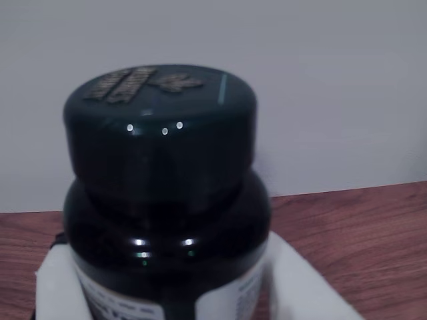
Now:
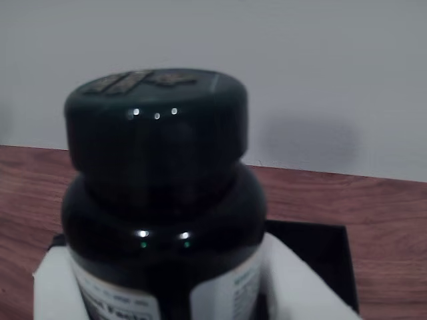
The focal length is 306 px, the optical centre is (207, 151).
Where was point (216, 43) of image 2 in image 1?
out of view
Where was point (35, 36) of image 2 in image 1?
out of view
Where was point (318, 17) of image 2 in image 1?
out of view
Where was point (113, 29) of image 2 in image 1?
out of view
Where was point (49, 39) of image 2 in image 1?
out of view
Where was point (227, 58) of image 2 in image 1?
out of view
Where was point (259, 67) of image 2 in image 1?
out of view
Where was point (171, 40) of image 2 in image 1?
out of view
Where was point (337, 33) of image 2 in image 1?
out of view
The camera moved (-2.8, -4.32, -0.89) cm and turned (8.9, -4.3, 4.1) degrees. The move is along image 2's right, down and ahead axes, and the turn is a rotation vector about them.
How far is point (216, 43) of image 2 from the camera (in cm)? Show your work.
In image 1: out of view, so can't triangulate
Estimated depth ~ 37.5 cm
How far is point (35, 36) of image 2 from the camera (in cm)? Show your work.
In image 1: out of view, so can't triangulate
Estimated depth ~ 41.2 cm
